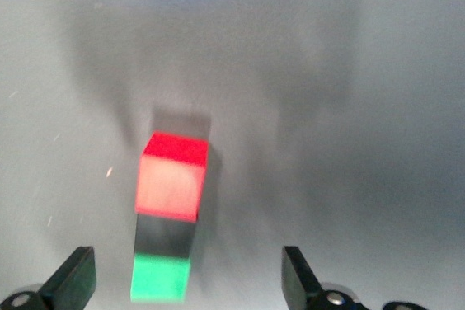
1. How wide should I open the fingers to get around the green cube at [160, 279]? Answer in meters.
approximately 0.031 meters
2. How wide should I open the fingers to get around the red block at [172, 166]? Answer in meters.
approximately 0.032 meters
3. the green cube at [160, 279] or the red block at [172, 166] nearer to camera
the red block
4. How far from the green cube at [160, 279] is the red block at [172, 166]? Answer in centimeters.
approximately 7.2 centimeters
